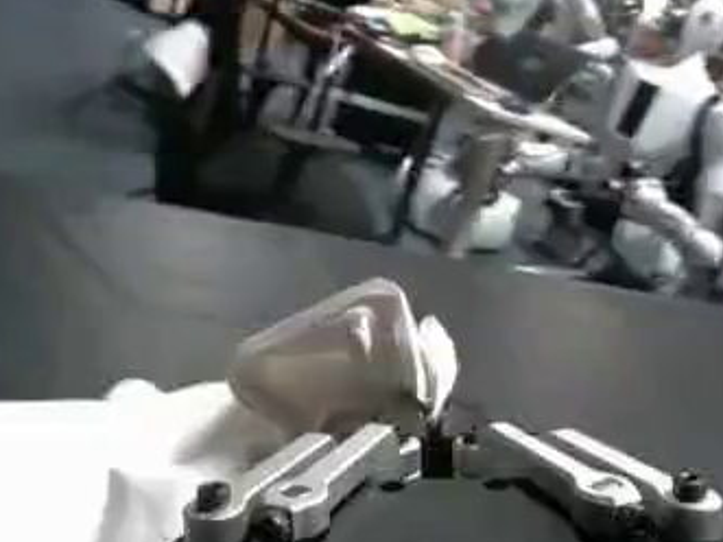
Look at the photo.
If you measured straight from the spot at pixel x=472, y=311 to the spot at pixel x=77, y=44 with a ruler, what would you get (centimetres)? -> ~421.8 centimetres.
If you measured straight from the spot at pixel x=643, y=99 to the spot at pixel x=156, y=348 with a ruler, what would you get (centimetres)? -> ~186.7 centimetres.
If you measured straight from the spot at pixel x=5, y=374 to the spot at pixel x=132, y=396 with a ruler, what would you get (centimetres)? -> ~6.1 centimetres.
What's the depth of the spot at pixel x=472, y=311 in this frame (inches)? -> ~23.1 inches.
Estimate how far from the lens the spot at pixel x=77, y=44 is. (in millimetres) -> ~4191 millimetres.
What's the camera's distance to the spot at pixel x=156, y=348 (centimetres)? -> ~41.4 centimetres.
